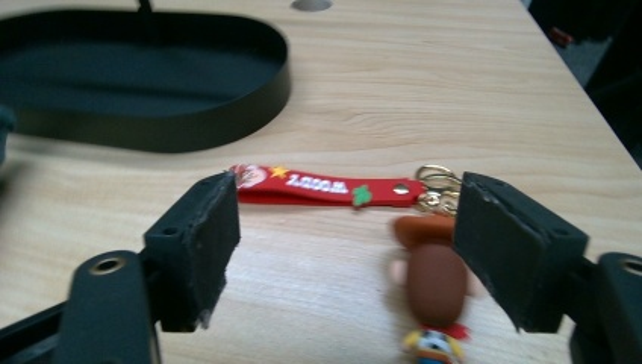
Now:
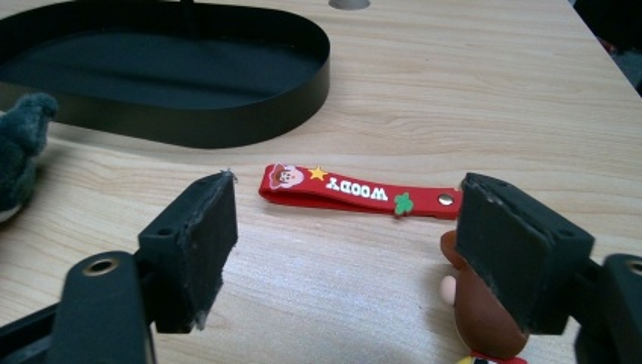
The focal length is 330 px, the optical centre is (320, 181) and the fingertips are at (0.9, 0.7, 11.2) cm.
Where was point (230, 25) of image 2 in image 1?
[192, 31]
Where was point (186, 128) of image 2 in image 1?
[151, 134]
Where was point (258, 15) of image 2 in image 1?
[219, 21]
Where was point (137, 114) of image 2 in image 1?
[99, 123]
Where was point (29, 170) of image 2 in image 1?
out of view
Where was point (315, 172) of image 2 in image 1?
[277, 170]
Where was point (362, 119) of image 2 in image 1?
[323, 117]
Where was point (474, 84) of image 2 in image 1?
[430, 79]
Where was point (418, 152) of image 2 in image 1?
[376, 146]
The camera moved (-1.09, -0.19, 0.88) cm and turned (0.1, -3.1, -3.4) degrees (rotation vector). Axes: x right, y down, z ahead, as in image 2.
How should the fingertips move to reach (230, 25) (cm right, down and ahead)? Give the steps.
Match in image 1: (192, 31)
Lens distortion: small
Corrected for the turn = (192, 31) rotated by (-0.1, 3.1, 3.4) degrees = (221, 28)
Shift in x = 221 - 230 = -9 px, too small to triangulate
Estimated depth ≈ 30.6 cm
Right of the camera = (x - centre x) * depth / focal length = (230 - 320) * 30.6 / 330 = -8.3 cm
Down from the camera = (y - centre y) * depth / focal length = (25 - 181) * 30.6 / 330 = -14.5 cm
Offset = (right, down, depth) - fingertips = (-8.3, -14.5, 30.6) - (0.9, 0.7, 11.2) = (-9.2, -15.2, 19.4) cm
Is that point where the fingertips would close? no
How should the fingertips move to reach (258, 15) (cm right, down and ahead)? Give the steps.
Match in image 1: (219, 21)
Lens distortion: small
Corrected for the turn = (219, 21) rotated by (-0.1, 3.1, 3.4) degrees = (248, 19)
Shift in x = 248 - 258 = -10 px
Pixels from centre = 248 - 320 = -72 px
Depth = (focal length * move right - pixels from centre * move ahead) / shift = (330 * (-1.09) - (-72) * 0.88) / (-10) = (-359.7 - (-63.36)) / (-10) = -296.34 / (-10) = 29.6 cm
Right of the camera = (x - centre x) * depth / focal length = (258 - 320) * 29.6 / 330 = -5.6 cm
Down from the camera = (y - centre y) * depth / focal length = (15 - 181) * 29.6 / 330 = -14.9 cm
Offset = (right, down, depth) - fingertips = (-5.6, -14.9, 29.6) - (0.9, 0.7, 11.2) = (-6.5, -15.6, 18.4) cm
Is that point where the fingertips would close? no
